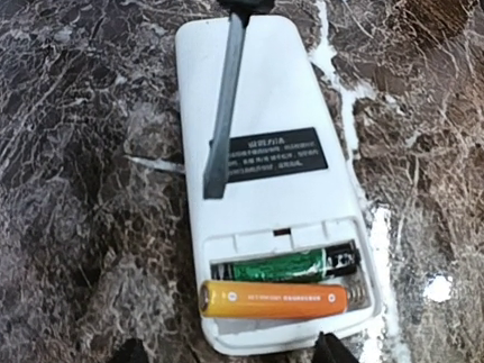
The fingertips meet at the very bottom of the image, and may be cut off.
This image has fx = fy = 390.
[INFO] left/right shift for the black label (millimeters; count left as positive): -12
[INFO] the black label forward offset from the fingertips along the tool axis (millimeters): 51
[INFO] Image-frame vertical shift to point the fingers at the black label: up
